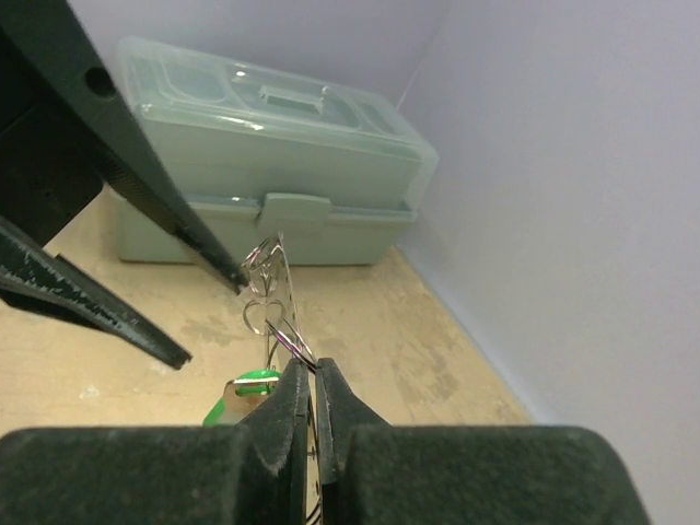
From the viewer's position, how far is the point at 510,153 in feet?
2.351

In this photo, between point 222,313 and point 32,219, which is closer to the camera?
point 32,219

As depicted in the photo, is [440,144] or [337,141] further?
[440,144]

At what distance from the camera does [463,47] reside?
77.5 centimetres

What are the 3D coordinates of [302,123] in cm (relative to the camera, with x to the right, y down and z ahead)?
(-5.7, -16.5, 56.2)

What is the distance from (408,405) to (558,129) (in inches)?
16.47

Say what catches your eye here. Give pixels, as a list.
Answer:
- green key [246, 388]
- keyring [276, 288]

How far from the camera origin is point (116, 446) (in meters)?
0.032

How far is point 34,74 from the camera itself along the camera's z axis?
0.124m

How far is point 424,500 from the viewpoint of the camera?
3.1 centimetres

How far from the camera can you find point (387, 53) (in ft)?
2.603

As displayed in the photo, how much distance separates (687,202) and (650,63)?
16.9 centimetres

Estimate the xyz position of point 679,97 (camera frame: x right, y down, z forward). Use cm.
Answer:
(36.8, -18.4, 55.3)

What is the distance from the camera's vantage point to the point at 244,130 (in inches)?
20.36

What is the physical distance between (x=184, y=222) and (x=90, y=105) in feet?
0.143

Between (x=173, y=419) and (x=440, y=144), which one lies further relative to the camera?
(x=440, y=144)

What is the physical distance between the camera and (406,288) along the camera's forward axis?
774mm

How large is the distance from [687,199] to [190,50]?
60.9 centimetres
